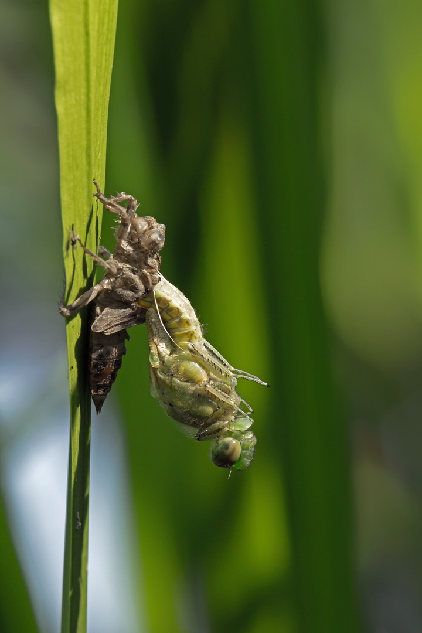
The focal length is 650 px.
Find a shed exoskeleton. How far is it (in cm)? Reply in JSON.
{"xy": [118, 289], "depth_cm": 7.2}
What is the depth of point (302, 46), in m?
0.073
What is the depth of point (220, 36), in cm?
7.8
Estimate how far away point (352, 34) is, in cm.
9.0
